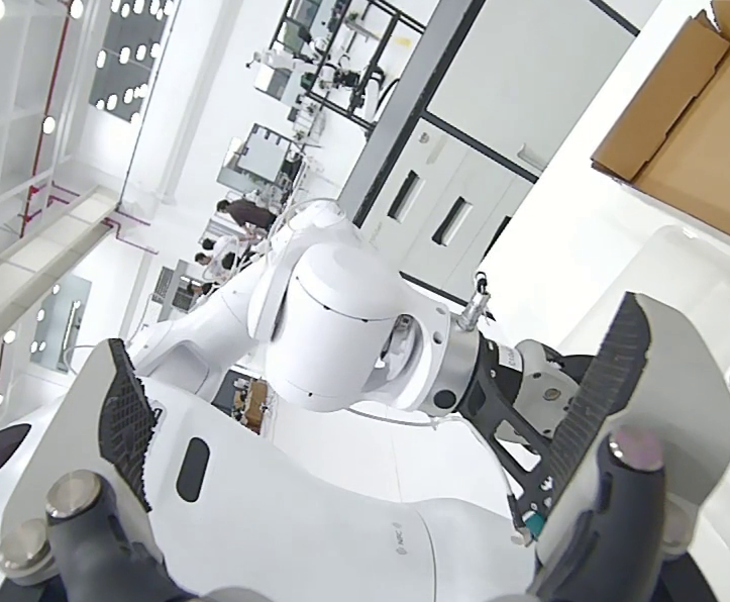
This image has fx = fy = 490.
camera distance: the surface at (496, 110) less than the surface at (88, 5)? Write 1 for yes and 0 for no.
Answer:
1
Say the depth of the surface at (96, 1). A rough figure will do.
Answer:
195 inches from the camera.
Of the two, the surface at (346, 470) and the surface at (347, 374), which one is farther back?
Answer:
I think the surface at (346, 470).
